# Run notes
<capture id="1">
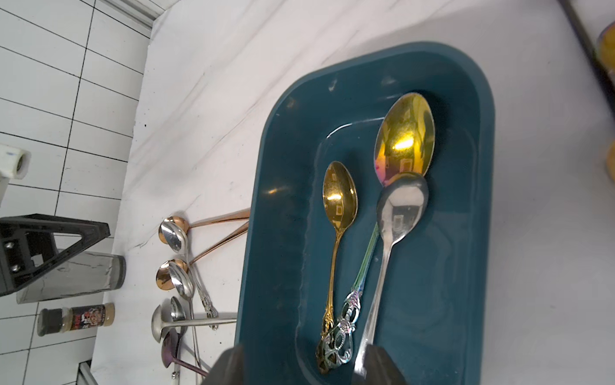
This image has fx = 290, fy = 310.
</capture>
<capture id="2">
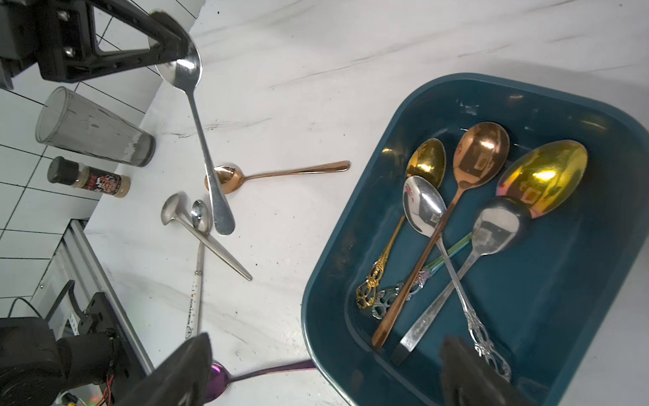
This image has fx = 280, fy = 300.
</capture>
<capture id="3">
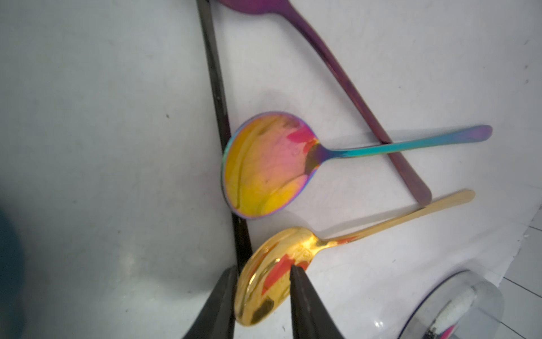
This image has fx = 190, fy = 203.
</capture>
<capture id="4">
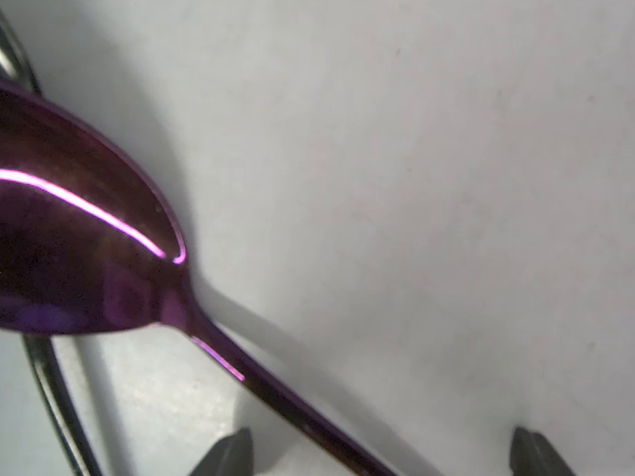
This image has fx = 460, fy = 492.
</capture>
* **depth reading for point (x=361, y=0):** 7cm
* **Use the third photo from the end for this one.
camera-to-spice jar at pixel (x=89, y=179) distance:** 46cm
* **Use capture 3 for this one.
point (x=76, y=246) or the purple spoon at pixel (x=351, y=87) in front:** point (x=76, y=246)
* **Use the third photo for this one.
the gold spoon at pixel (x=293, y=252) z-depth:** 9cm
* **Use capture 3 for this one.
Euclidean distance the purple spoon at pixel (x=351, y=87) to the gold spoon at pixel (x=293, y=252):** 8cm
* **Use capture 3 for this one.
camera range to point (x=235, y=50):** 7cm
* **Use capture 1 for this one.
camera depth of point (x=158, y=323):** 40cm
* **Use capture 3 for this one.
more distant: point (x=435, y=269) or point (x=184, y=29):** point (x=435, y=269)
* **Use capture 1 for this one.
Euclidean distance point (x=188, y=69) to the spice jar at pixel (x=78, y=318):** 45cm
